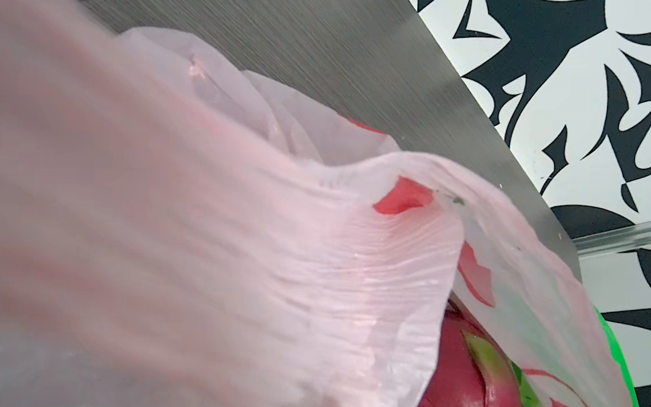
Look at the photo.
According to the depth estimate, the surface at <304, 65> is 31 cm from the camera.
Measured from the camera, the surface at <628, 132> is 66 cm away.
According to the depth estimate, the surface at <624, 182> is 75 cm from the camera.
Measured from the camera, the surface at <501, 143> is 66 cm away.
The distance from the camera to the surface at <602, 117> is 65 cm.
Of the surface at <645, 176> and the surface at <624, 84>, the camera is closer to the surface at <624, 84>.
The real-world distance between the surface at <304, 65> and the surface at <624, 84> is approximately 56 cm.
